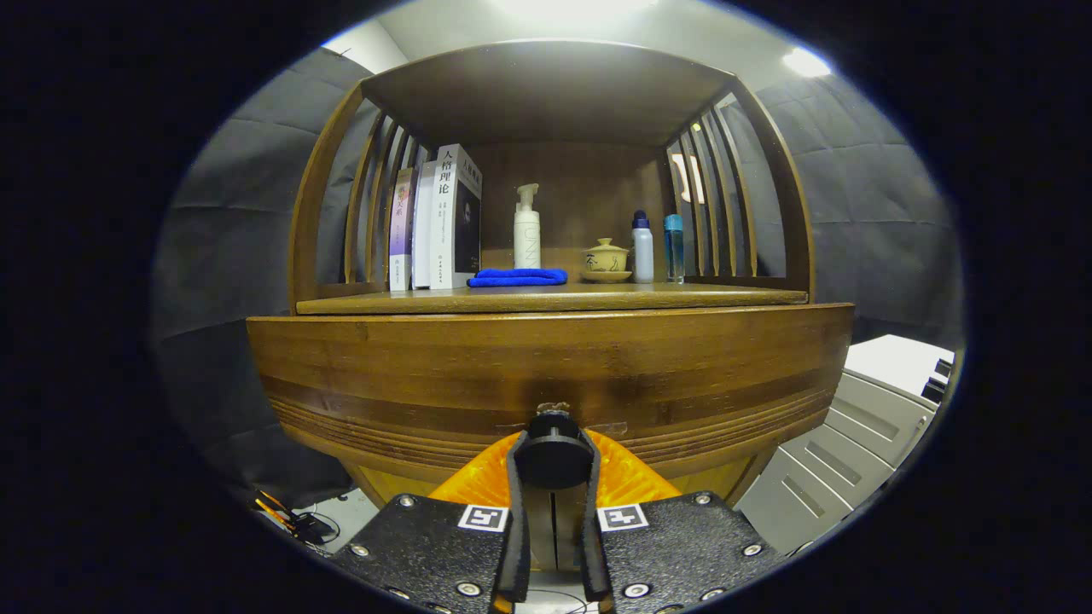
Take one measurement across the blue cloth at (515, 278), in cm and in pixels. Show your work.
Actual span ~ 14.0 cm
Opposite edges: (472, 278), (566, 278)
Span in the image = 566 - 472 = 94 px
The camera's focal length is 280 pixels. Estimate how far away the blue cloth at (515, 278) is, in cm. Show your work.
Depth = focal length * actual span / span in the image = 280 * 14.0 / 94 = 41.7 cm
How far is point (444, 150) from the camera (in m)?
0.34
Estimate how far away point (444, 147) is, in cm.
33.9
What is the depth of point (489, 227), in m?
0.53
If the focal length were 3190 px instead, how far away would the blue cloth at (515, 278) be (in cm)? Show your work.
Depth = focal length * actual span / span in the image = 3190 * 14.0 / 94 = 475.1 cm
